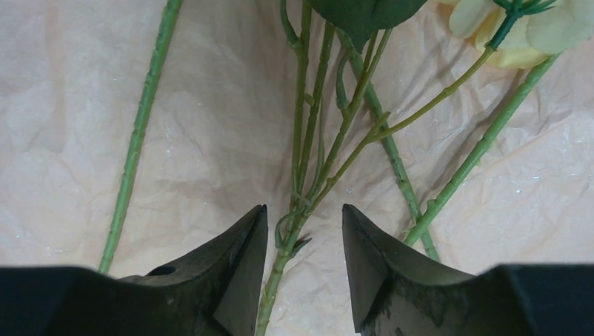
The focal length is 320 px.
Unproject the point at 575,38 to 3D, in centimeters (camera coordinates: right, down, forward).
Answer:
(10.3, -4.8, 11.5)

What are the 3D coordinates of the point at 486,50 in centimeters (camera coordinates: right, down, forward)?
(7.1, -4.4, 11.8)

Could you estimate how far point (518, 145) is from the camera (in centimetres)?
14.0

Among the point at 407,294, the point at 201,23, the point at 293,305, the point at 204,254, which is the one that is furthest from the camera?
the point at 293,305

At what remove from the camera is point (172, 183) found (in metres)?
0.16

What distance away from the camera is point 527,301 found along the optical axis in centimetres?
3.0

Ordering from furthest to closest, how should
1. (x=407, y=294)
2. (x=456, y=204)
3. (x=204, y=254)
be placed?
1. (x=456, y=204)
2. (x=204, y=254)
3. (x=407, y=294)

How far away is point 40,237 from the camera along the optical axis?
0.543 ft

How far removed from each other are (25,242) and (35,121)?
0.225 ft

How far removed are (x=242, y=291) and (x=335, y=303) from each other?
104 mm

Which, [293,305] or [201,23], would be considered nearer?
[201,23]

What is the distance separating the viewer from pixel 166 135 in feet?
0.48

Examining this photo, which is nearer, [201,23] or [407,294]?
[407,294]

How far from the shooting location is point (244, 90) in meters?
0.14

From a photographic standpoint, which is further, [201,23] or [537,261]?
[537,261]

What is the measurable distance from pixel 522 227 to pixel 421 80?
0.306ft

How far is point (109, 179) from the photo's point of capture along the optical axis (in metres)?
0.15

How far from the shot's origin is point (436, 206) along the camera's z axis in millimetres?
152

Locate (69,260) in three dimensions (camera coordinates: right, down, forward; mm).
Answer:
(-122, 50, 172)

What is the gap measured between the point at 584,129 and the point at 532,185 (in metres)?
0.03

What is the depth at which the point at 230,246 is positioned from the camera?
94 mm

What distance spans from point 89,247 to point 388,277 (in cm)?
16.5

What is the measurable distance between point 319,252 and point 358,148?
0.195ft
